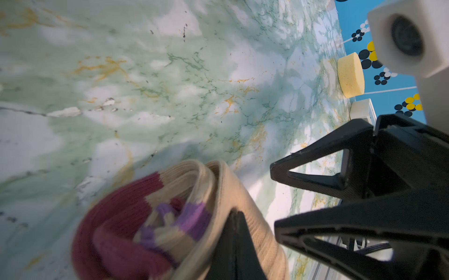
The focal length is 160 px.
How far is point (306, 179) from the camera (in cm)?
13.2
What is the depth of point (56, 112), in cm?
7.3
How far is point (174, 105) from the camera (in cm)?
11.0
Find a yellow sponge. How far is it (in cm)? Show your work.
Location: (351, 78)
Endpoints: (345, 56), (355, 95)
Apparent size = √((355 - 345)² + (95 - 56)²) = 40 px
Physical size ≈ 9.7 cm
Distance from the camera = focal length · physical size / apparent size = 160 · 9.7 / 40 = 38.8 cm
